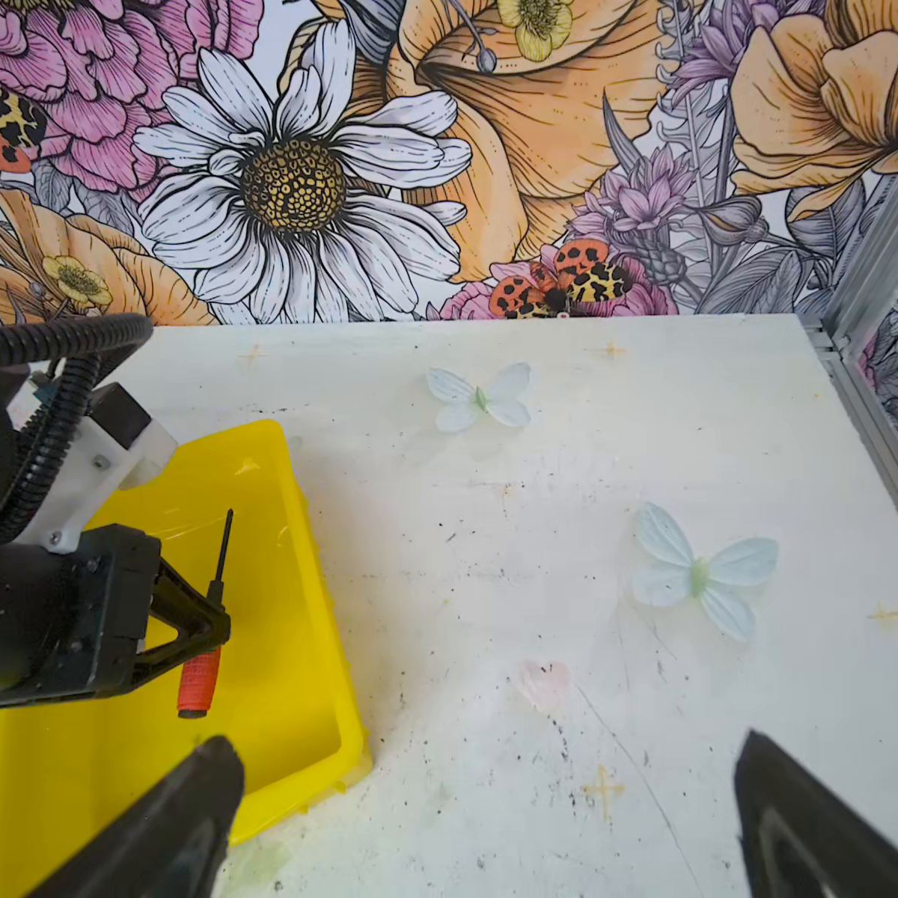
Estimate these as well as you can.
How much more forward travel do the fingers need to be level with the yellow bin at pixel (76, 759), in inches?
Answer:
5.4
State the lateral offset of the orange handle at pixel (201, 668) with respect to the gripper tips. In inches, please. Use signs: + is right.
Answer:
-6.2
Depth estimate for the orange handle at pixel (201, 668), please. In inches, please.
Answer:
11.2
